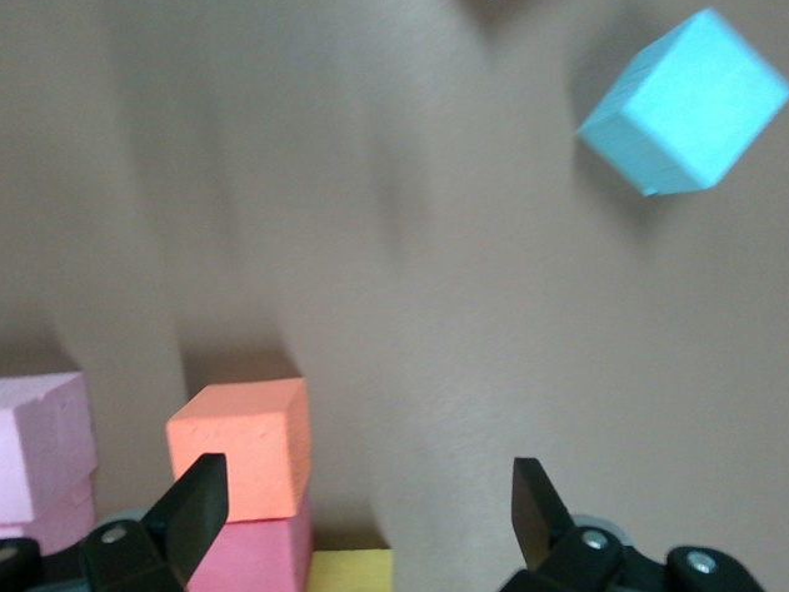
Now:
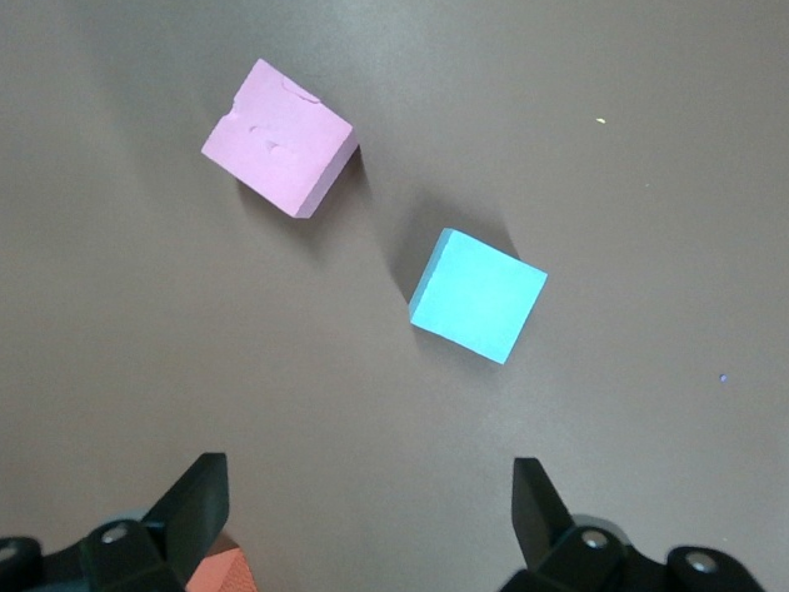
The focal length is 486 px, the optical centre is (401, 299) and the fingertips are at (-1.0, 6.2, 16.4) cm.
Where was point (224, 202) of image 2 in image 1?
out of view
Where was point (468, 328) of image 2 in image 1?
[691, 130]
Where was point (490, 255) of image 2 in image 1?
[738, 49]
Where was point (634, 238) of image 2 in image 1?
out of view
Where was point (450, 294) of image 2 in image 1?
[679, 86]
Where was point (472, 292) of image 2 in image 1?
[704, 89]
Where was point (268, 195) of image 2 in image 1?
out of view
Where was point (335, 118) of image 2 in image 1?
out of view
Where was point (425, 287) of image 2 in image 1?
[646, 75]
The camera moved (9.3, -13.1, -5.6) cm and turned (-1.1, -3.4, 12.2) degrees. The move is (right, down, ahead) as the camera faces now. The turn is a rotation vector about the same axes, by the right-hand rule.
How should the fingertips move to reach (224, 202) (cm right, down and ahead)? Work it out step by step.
Match in image 1: out of view, so can't triangulate
Depth ≈ 32.6 cm
Right of the camera = (x − centre x) × depth / focal length = (224 − 401) × 32.6 / 486 = -11.9 cm
Down from the camera = (y − centre y) × depth / focal length = (202 − 299) × 32.6 / 486 = -6.5 cm
From the fingertips = (right, down, depth) − fingertips = (-11.9, -6.5, 32.6) − (-1.0, 6.2, 16.4) = (-10.9, -12.7, 16.2) cm
Between the fingers? no
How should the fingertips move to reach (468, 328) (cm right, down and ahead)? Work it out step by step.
Match in image 1: (691, 130)
Lens distortion: small
Without the rotation = (691, 130) rotated by (1.1, 3.4, -12.2) degrees = (688, 50)
Disparity in y = 50 − 328 = -278 px
Pixels from centre = 50 − 299 = -249 px
Depth = (focal length × move down − pixels from centre × move ahead) / disparity = (486 × (-13.1) − (-249) × (-5.6)) / (-278) = (-6366.6 − 1394.4) / (-278) = -7761 / (-278) = 27.9 cm
Right of the camera = (x − centre x) × depth / focal length = (468 − 401) × 27.9 / 486 = 3.8 cm
Down from the camera = (y − centre y) × depth / focal length = (328 − 299) × 27.9 / 486 = 1.7 cm
From the fingertips = (right, down, depth) − fingertips = (3.8, 1.7, 27.9) − (-1.0, 6.2, 16.4) = (4.8, -4.5, 11.5) cm
Between the fingers? no
